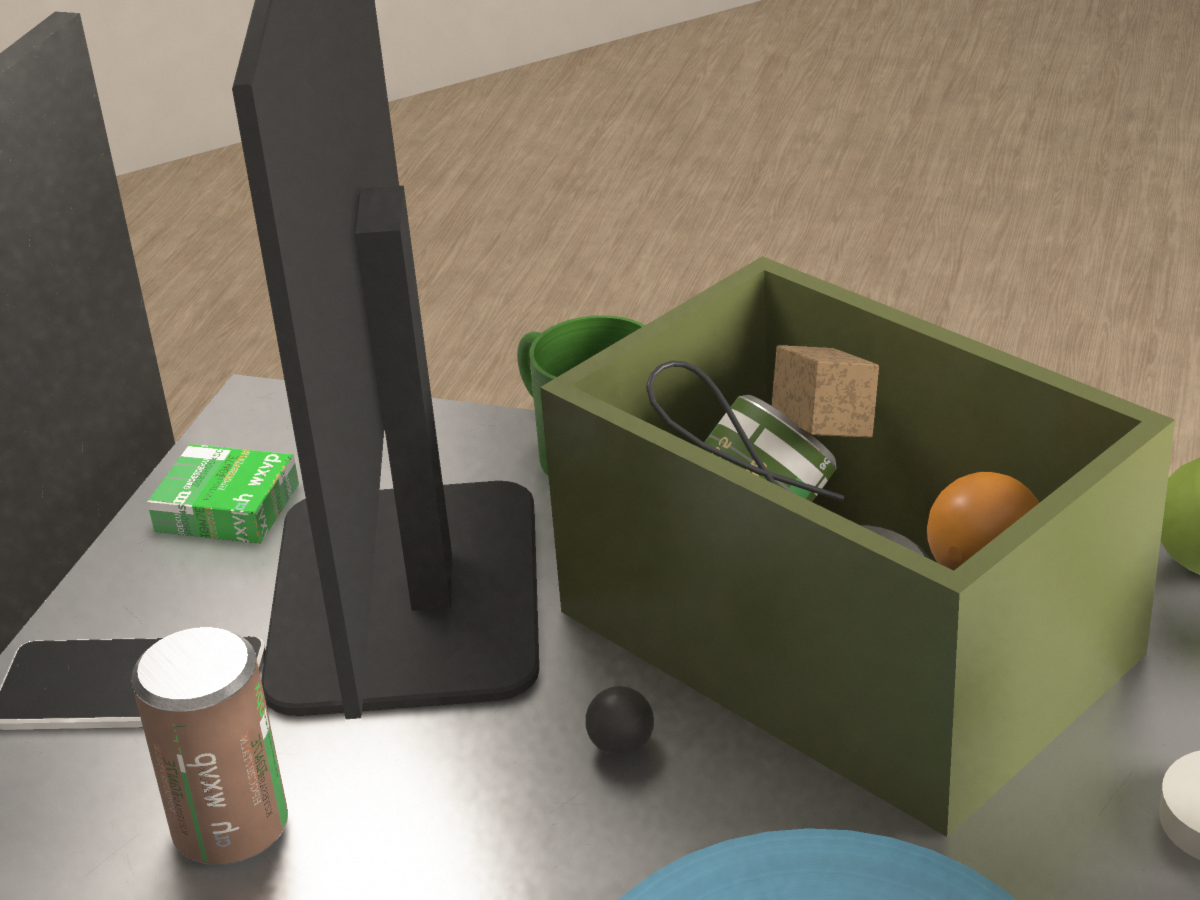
Comparing how far the box @ (223, 493) and the can @ (211, 745) are from the camera, the farther is the box.
The distance from pixel (631, 521) to the can @ (211, 745) is 0.28m.
In this image, the depth of the monitor @ (360, 389) is roughly 1.09m.
Pixel (796, 837) has a depth from the camera of 1.07m.
